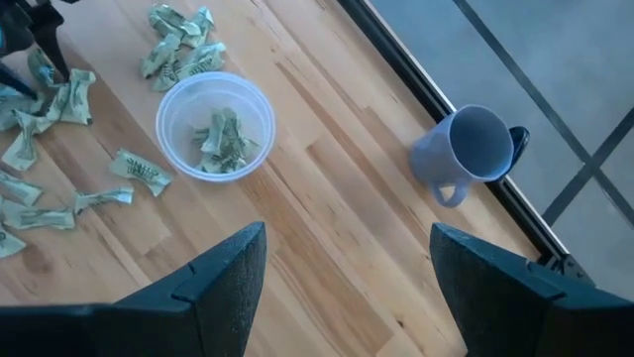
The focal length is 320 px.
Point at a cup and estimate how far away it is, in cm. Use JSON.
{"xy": [468, 153], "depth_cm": 41.3}
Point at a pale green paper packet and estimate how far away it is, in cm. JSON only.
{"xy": [131, 167], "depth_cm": 34.5}
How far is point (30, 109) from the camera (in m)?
0.329
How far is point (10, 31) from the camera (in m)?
0.243
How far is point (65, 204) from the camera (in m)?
0.327
